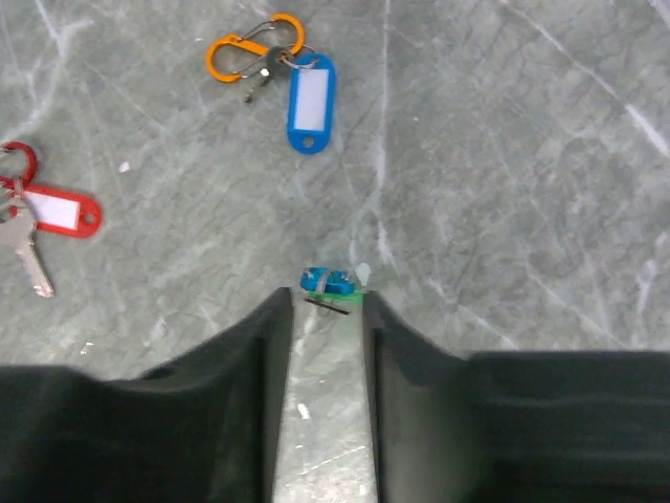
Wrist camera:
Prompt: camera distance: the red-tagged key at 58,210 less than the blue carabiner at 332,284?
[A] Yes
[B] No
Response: [B]

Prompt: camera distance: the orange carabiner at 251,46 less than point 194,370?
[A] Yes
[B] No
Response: [B]

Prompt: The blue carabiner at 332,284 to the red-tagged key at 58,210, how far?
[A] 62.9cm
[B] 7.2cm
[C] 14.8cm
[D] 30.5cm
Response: [C]

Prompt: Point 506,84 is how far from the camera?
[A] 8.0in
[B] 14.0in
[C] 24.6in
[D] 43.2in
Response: [A]

